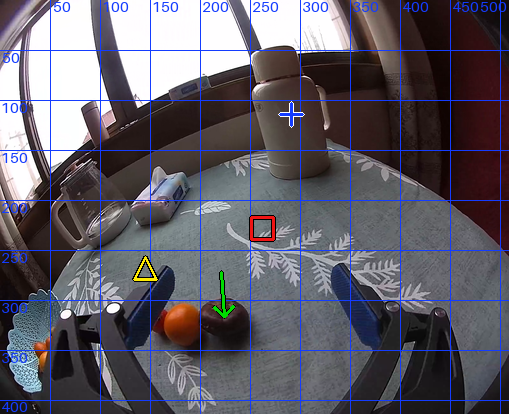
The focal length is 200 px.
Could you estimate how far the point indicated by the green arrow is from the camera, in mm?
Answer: It's roughly 144 mm from the lens.
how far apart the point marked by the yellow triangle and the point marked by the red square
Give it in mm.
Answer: roughly 188 mm
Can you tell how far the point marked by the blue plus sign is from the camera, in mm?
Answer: About 296 mm from the camera.
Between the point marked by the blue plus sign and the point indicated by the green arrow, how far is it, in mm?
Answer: ~302 mm
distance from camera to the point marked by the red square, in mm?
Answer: The point marked by the red square sits about 259 mm away.
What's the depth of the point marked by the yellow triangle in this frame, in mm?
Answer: Depth: 255 mm.
